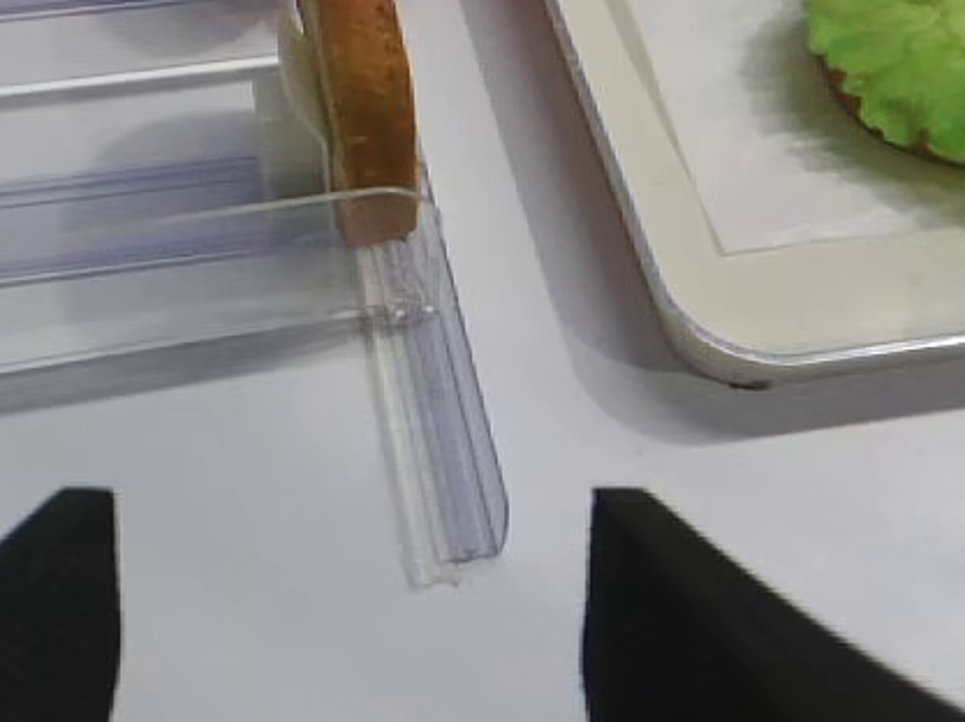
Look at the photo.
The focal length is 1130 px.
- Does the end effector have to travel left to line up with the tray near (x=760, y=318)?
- No
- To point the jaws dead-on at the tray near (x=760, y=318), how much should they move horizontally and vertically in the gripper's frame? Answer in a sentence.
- It's 11 centimetres to the right and 5 centimetres down in the gripper's frame.
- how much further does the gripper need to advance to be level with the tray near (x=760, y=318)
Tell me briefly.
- The tray near (x=760, y=318): 19 centimetres.
